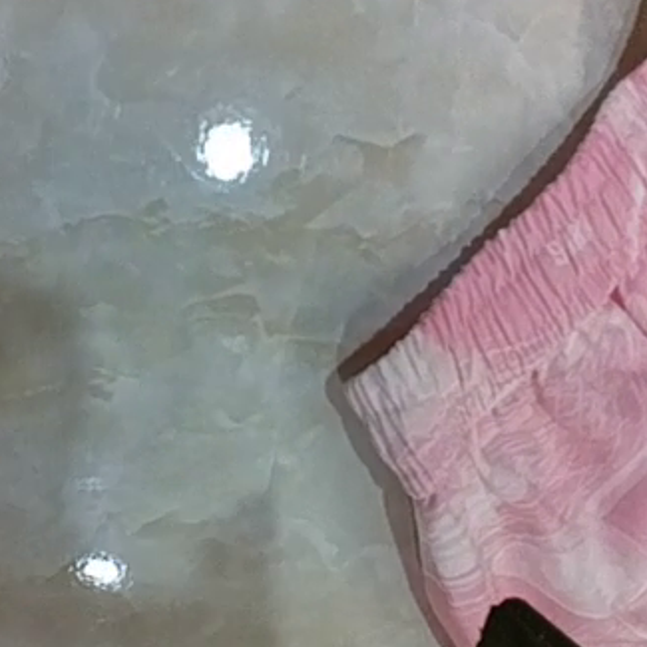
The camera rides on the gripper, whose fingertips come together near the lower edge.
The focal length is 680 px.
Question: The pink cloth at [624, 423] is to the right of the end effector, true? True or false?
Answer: True.

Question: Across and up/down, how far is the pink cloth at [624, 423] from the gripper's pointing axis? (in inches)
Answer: right 4.9, down 1.2

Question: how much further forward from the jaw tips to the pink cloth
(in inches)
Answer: 3.7

